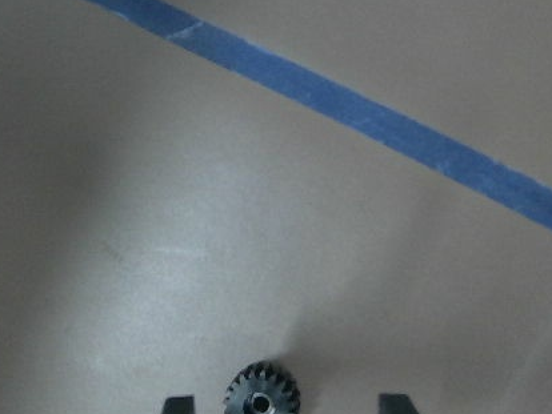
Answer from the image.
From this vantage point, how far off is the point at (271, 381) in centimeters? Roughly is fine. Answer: 18 centimeters.
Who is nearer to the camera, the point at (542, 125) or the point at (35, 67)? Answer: The point at (542, 125).
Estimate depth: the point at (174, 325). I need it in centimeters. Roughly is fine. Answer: 19 centimeters.
